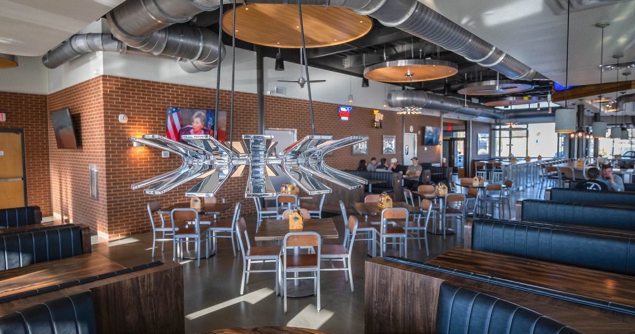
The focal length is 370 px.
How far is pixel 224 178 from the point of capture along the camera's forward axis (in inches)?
47.0

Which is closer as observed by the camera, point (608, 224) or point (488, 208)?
point (608, 224)

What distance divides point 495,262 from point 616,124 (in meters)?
17.2

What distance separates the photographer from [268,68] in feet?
27.8

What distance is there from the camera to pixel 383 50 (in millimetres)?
9227

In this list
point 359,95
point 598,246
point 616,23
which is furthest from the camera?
point 359,95

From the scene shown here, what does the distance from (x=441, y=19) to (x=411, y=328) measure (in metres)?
3.45

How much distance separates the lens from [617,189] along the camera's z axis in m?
6.28

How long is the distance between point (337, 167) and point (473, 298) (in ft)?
28.7

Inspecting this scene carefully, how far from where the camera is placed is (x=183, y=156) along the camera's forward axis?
1.32 m

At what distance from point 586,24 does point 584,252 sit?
2596 mm

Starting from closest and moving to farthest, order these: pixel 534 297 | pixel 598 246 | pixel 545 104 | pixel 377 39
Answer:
pixel 534 297 < pixel 598 246 < pixel 377 39 < pixel 545 104

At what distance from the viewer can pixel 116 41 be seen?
221 inches

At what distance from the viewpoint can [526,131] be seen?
19078 millimetres

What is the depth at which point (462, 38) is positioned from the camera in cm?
474

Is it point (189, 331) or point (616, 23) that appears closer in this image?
point (189, 331)

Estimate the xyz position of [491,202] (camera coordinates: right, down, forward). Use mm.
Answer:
(4168, 854, 8766)

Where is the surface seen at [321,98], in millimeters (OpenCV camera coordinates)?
(108, -1856, 10008)

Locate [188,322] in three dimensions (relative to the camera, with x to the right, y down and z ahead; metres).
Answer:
(-1.16, 1.40, 3.31)

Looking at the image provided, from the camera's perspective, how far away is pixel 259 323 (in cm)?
329

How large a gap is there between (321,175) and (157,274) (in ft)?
5.32

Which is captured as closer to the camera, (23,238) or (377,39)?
(23,238)

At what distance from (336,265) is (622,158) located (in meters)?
14.9
